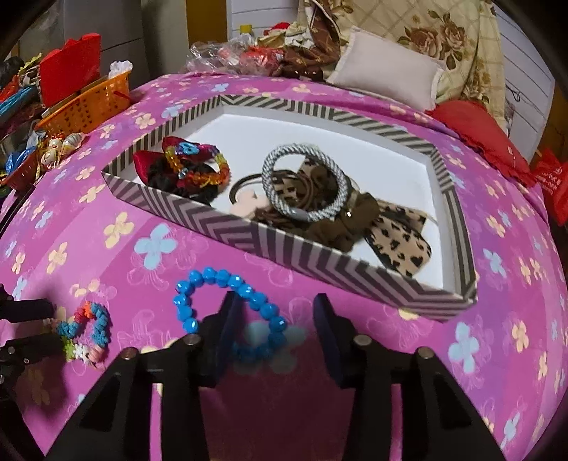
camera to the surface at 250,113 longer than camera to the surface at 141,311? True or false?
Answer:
true
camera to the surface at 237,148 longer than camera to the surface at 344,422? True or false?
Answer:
true
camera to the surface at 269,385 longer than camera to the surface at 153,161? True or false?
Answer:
false
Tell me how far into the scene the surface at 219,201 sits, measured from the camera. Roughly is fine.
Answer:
0.18 m
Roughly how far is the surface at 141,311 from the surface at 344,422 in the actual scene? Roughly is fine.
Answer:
0.14 m
